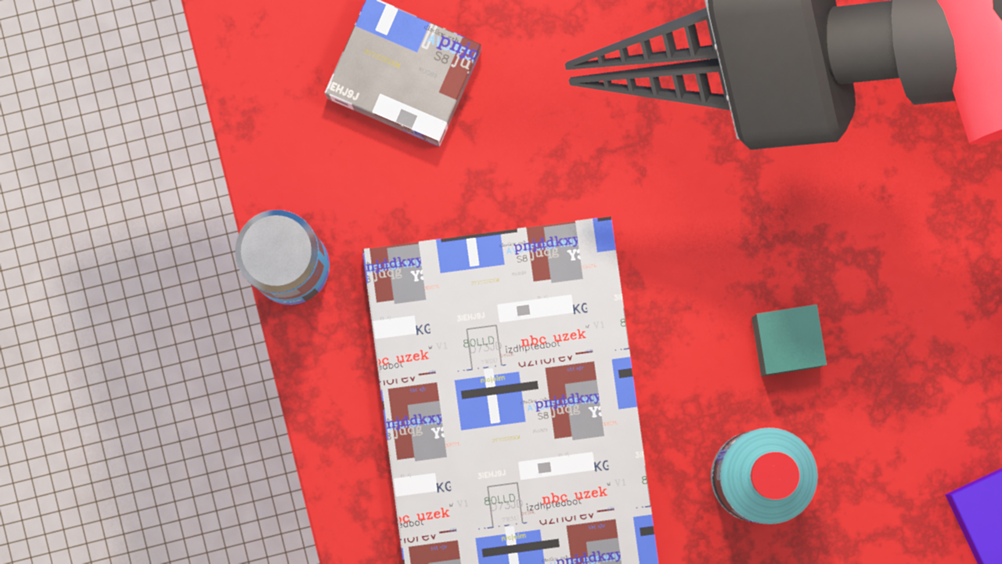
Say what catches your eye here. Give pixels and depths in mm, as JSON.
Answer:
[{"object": "can", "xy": [282, 257], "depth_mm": 1896}, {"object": "box", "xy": [403, 70], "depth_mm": 2008}]

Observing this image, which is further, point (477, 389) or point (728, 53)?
point (477, 389)

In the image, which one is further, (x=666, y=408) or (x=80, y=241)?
(x=80, y=241)

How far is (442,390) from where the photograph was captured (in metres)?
2.002

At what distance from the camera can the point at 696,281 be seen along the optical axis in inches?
79.88

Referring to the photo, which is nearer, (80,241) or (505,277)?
(505,277)

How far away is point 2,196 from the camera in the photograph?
268.2 cm

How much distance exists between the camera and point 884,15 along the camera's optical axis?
69.27 inches

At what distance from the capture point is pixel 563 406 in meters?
2.001

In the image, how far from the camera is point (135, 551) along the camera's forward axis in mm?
2660

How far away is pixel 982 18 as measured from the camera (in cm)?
170.5

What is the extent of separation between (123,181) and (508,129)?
734 millimetres

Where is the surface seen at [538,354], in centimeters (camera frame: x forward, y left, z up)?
(200.4, -2.5, -4.9)

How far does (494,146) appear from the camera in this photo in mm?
2035

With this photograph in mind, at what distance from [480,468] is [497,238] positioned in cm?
15.6

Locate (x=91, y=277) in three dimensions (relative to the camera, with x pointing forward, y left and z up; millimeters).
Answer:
(2677, 368, 4)

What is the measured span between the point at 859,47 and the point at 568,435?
37.9 cm

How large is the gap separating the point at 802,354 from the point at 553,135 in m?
0.228
